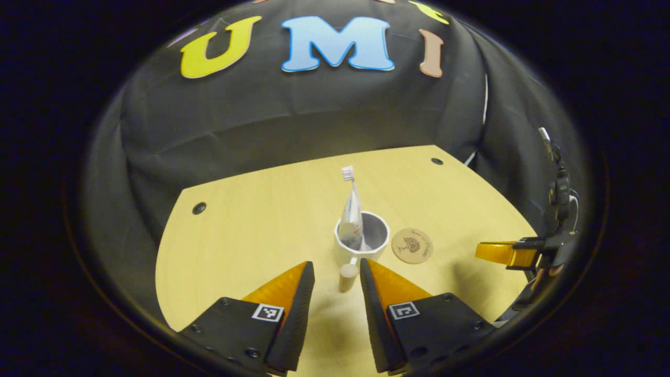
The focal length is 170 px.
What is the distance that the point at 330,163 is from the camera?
2.171ft

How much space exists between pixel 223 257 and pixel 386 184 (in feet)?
1.770

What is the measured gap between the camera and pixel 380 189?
51.4 cm

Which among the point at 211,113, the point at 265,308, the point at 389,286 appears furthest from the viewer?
the point at 211,113

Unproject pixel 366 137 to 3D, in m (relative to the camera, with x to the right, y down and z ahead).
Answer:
(0.139, -0.262, 0.684)

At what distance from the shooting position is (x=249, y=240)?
1.198 feet

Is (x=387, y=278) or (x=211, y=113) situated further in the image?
(x=211, y=113)

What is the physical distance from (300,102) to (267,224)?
49.3 centimetres

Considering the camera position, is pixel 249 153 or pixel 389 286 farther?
pixel 249 153

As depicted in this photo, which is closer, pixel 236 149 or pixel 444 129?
pixel 236 149

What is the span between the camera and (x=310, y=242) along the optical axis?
1.207 ft

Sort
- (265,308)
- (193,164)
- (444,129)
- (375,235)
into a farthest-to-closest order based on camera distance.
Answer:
1. (444,129)
2. (193,164)
3. (375,235)
4. (265,308)

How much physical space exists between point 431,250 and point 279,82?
0.749 metres

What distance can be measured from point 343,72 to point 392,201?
1.811 ft

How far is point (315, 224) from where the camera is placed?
41.1 cm

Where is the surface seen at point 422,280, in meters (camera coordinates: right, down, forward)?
(0.182, 0.212, 0.264)

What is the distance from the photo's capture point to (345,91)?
0.534m

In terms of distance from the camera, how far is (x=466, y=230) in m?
0.351

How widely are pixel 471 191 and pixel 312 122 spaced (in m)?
0.688

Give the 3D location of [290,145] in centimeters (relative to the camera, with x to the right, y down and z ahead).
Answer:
(-17.6, -20.7, 63.4)

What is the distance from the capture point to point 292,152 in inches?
25.83

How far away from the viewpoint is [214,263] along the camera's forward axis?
0.965 feet

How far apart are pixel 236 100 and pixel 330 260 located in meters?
0.669
